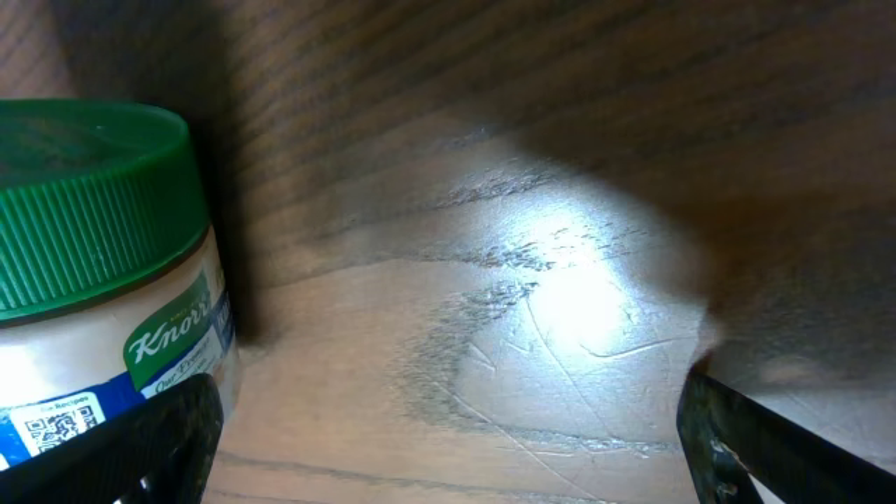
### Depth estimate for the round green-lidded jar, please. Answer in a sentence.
From the viewpoint of this photo, the round green-lidded jar is 8.5 centimetres away.

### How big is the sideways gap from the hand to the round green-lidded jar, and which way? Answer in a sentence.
The lateral shift required before the jaws line up with the round green-lidded jar is 6.1 centimetres left.

